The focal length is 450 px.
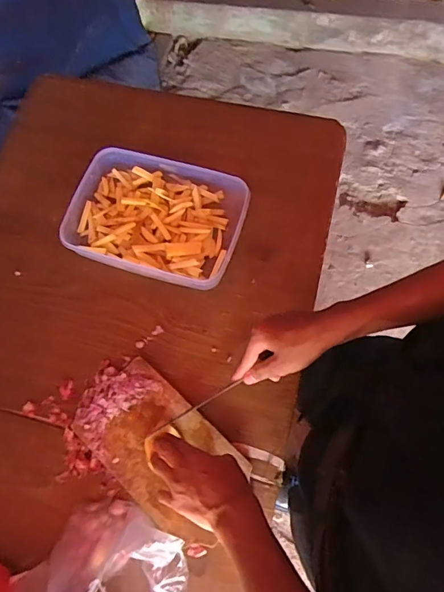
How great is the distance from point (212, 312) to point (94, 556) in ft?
1.17

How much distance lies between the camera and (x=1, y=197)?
80.3cm

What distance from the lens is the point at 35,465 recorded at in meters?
0.63

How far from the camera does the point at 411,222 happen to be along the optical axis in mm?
1598

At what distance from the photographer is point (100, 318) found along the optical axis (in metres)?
0.70

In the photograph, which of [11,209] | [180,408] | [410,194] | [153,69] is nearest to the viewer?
[180,408]

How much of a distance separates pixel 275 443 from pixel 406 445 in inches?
12.59

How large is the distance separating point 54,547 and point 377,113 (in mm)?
1815

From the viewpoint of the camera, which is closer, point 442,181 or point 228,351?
point 228,351

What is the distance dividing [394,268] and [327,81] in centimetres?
88.1

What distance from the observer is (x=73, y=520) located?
1.932 feet

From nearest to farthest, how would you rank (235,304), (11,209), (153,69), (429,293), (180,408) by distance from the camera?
1. (429,293)
2. (180,408)
3. (235,304)
4. (11,209)
5. (153,69)

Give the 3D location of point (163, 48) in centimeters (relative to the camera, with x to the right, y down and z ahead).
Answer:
(-26.2, -111.2, 202.2)

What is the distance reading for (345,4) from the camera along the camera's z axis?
74.88 inches

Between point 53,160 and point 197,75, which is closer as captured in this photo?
point 53,160

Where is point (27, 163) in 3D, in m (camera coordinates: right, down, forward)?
(-0.357, -0.242, 0.824)

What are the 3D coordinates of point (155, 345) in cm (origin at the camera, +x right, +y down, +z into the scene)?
(-10.0, 7.5, 68.1)

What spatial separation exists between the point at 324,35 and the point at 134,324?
1.74 meters

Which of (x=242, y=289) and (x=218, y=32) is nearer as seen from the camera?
(x=242, y=289)

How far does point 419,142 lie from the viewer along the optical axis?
173.8cm

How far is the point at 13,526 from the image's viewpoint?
23.65 inches

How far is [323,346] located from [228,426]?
22.0 centimetres

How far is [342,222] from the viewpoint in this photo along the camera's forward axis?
1.61m
